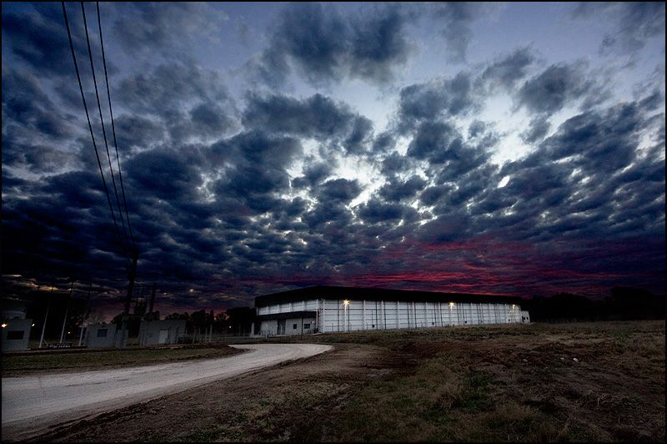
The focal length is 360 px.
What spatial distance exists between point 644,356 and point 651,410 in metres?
12.7

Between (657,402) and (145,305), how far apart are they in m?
73.8

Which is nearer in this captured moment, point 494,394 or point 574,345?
point 494,394

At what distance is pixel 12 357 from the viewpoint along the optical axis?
111 feet

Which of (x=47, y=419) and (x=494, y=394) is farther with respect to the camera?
(x=494, y=394)

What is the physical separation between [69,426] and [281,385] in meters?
8.15

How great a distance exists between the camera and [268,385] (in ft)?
57.1

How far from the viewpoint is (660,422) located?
13.3 m

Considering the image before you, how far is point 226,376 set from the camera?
20891 mm

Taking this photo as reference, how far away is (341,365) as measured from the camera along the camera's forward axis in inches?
951

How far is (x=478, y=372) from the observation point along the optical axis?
19.4 meters

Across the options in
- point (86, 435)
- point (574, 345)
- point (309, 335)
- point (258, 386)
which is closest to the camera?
point (86, 435)

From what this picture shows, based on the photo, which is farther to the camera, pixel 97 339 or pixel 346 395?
pixel 97 339

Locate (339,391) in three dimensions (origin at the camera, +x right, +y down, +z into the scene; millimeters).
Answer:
(281, 7615, 16141)

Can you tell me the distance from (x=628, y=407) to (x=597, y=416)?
229 cm

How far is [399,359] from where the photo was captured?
2755cm

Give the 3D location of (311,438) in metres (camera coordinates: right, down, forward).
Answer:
(-0.67, 6.52, 10.84)

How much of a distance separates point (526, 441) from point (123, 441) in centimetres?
1190

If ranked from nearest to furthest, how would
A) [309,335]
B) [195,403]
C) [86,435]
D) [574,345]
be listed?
[86,435] < [195,403] < [574,345] < [309,335]

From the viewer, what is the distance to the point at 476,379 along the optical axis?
17.6 metres

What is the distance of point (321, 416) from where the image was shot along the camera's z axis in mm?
12758

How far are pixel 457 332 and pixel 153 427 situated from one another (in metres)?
51.2

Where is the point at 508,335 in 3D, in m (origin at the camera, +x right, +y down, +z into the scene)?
(22.48, 14.65, 46.28)
